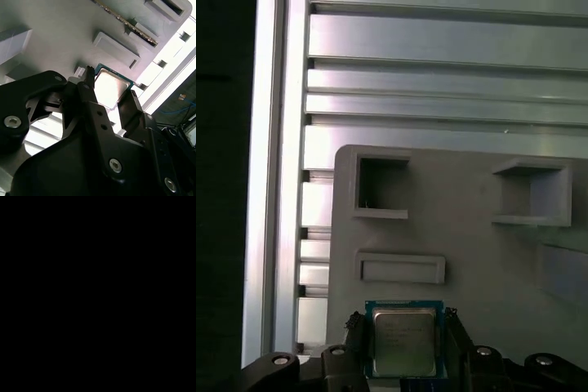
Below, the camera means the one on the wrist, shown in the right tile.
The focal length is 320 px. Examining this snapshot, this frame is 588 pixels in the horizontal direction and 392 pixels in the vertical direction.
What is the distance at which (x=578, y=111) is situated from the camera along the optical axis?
23.5cm

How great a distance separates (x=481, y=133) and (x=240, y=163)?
1.011m

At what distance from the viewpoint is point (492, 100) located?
0.233 meters

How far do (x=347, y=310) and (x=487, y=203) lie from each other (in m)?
0.119

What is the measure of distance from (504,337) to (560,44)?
0.212 m

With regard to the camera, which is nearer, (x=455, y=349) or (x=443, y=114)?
(x=455, y=349)

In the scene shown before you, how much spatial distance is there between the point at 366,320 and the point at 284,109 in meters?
0.156

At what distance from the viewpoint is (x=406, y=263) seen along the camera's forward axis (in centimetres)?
20.9

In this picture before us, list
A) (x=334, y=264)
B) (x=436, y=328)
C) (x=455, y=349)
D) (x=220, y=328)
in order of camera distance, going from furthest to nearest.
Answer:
(x=220, y=328) → (x=334, y=264) → (x=436, y=328) → (x=455, y=349)

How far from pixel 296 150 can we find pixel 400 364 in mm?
152

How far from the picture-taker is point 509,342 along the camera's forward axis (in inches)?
8.67

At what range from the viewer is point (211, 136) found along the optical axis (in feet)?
3.488

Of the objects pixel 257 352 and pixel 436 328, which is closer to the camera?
pixel 436 328

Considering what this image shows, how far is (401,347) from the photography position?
0.470 ft

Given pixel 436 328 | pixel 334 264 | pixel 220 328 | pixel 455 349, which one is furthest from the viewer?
pixel 220 328

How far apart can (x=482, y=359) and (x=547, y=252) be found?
0.435 ft

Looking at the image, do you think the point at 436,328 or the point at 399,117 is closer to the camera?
the point at 436,328

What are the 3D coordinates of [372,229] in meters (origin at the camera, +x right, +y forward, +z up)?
(-0.013, 0.219, -0.023)

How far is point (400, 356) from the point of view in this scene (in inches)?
5.63

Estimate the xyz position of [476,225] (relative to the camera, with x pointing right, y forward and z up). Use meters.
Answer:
(0.058, 0.222, -0.020)

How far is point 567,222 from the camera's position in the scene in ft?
0.602

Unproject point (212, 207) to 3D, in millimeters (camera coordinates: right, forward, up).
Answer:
(-594, 1051, -36)

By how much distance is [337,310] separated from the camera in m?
0.215
